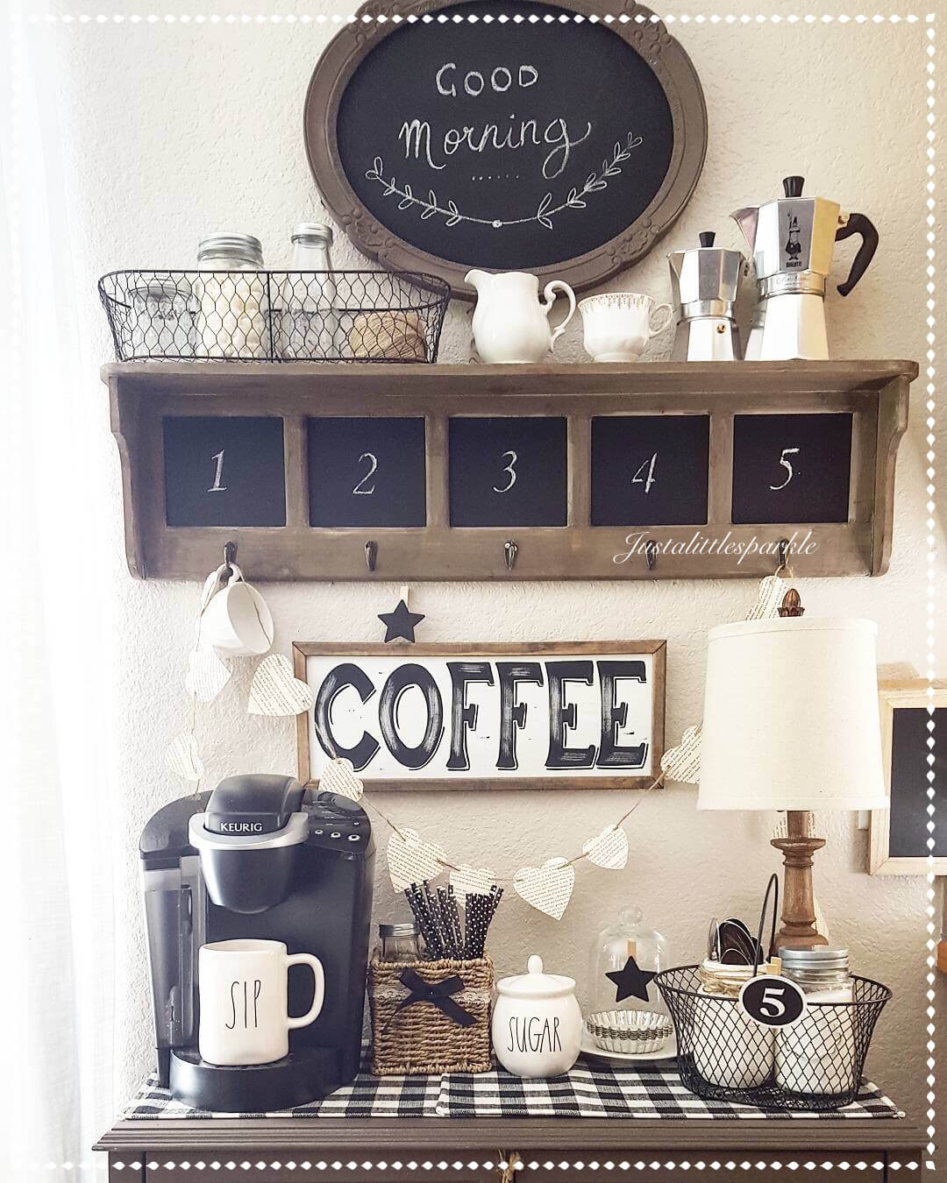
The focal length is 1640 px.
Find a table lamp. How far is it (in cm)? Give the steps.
Position in the image: (793, 736)
Opposite edges: (790, 594), (797, 945)
Size in pixels = √((797 − 790)² + (945 − 594)²) = 351 px
True size ≈ 35.8 cm
Distance = focal length × true size ÷ size in pixels = 1640 × 35.8 ÷ 351 = 167.3 cm
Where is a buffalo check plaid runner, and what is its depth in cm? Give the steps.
Position in the image: (518, 1098)
Opposite edges: (128, 1104), (886, 1098)
Size in pixels = √((886 − 128)² + (1104 − 1098)²) = 758 px
True size ≈ 75.7 cm
Distance = focal length × true size ÷ size in pixels = 1640 × 75.7 ÷ 758 = 163.8 cm
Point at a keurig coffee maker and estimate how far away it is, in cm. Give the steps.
Position in the image: (267, 898)
Opposite edges: (257, 1111), (259, 775)
Size in pixels = √((259 − 257)² + (1111 − 775)²) = 336 px
True size ≈ 34.5 cm
Distance = focal length × true size ÷ size in pixels = 1640 × 34.5 ÷ 336 = 168.4 cm
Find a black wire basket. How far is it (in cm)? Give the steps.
Position in the image: (274, 315)
Opposite edges: (105, 313), (444, 315)
Size in pixels = √((444 − 105)² + (315 − 313)²) = 339 px
True size ≈ 37.3 cm
Distance = focal length × true size ÷ size in pixels = 1640 × 37.3 ÷ 339 = 180.4 cm
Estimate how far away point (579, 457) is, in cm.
187.8
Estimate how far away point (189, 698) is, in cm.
189.8
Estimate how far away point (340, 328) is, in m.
1.804
